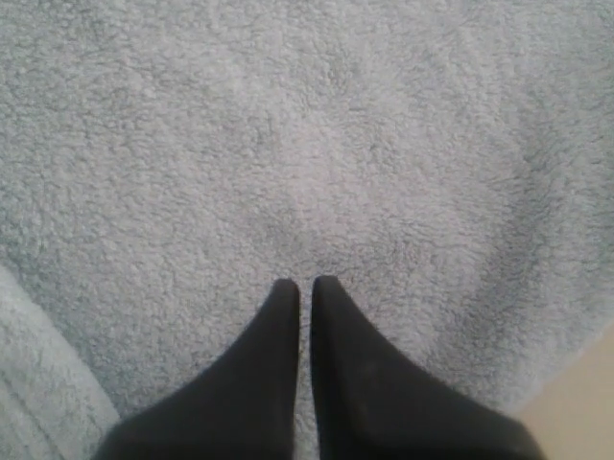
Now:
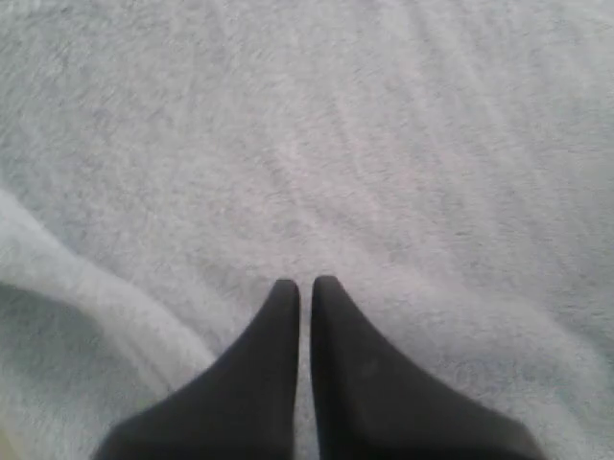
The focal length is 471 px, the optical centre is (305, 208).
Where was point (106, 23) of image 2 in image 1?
out of view
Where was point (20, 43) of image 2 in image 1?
out of view
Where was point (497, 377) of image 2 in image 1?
[518, 228]
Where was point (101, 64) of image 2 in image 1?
out of view
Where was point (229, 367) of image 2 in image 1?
on the gripper
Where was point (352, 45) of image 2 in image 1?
out of view
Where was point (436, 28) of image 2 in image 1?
out of view
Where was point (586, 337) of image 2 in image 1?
out of view
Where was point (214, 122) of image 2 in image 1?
out of view
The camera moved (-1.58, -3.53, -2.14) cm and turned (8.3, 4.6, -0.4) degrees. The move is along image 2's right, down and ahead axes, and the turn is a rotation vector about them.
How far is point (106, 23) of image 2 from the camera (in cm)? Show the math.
Match in image 1: out of view, so can't triangulate
Depth ~ 17.5 cm
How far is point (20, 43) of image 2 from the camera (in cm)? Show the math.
Match in image 1: out of view, so can't triangulate
Depth ~ 16.7 cm
